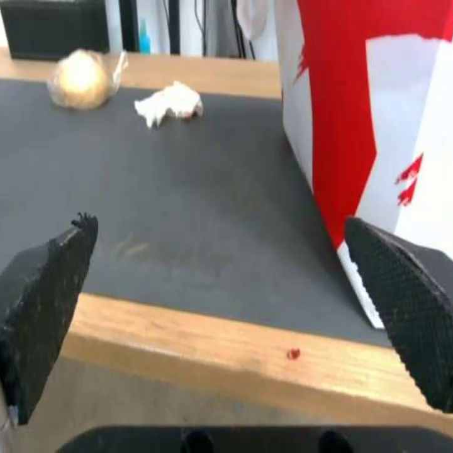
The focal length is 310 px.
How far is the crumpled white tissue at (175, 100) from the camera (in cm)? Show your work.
Real span ≈ 10.2 cm
Opposite edges: (136, 111), (199, 95)
Apparent span = √((199 − 136)² + (111 − 95)²) = 65 px
Depth = focal length × real span ÷ apparent span = 310 × 10.2 ÷ 65 = 48.6 cm
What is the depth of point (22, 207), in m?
0.307
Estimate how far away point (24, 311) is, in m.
0.077
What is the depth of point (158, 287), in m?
0.233
